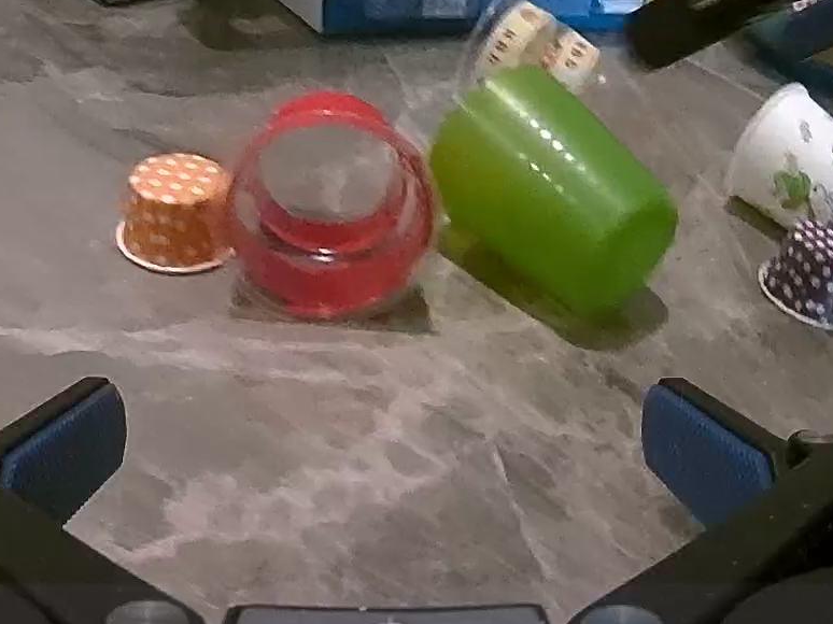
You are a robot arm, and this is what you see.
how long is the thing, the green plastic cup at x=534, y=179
9.4 cm
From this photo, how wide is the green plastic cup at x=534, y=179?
6.2 cm
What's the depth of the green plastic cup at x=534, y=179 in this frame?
27.9 cm
